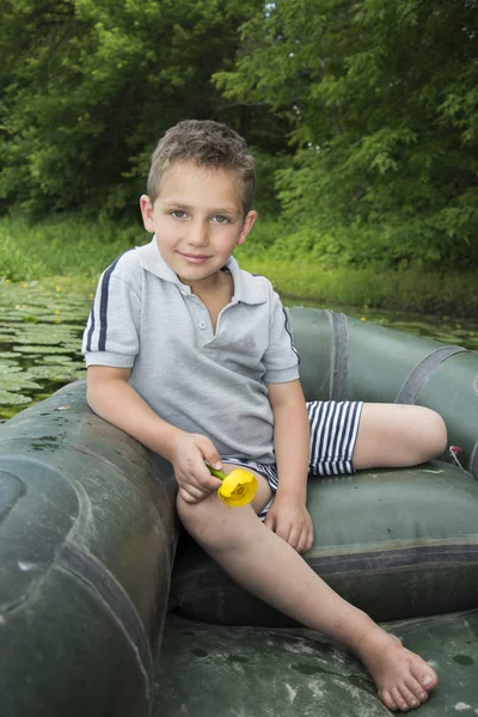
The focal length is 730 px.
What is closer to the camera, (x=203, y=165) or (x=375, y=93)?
(x=203, y=165)

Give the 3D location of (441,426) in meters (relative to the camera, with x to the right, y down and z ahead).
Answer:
(0.45, 0.15, 1.61)

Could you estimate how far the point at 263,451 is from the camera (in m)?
1.49

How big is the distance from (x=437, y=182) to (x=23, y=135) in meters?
12.0

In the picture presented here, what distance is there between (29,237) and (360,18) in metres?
9.69

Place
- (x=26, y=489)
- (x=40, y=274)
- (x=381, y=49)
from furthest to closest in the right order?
1. (x=40, y=274)
2. (x=381, y=49)
3. (x=26, y=489)

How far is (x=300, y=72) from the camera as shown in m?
11.7

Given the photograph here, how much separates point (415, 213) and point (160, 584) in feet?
22.5

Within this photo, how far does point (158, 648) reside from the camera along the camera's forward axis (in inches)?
39.8

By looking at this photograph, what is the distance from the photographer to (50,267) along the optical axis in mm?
10578

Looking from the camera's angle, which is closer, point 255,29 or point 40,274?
point 40,274

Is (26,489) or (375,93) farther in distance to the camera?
(375,93)

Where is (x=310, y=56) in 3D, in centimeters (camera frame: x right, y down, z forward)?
(75, -317, 769)

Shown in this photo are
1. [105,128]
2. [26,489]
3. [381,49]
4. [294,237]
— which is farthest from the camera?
[105,128]

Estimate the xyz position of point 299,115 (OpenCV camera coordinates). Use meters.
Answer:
(1.15, -4.64, 13.97)

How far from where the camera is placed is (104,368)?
137cm

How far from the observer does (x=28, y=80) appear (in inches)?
681

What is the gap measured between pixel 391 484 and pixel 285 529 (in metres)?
0.29

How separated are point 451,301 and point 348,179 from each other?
1.64m

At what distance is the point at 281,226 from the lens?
12.8m

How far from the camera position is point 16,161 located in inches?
679

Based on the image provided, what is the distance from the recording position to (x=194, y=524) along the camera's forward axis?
4.06 ft

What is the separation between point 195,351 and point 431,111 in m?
6.27
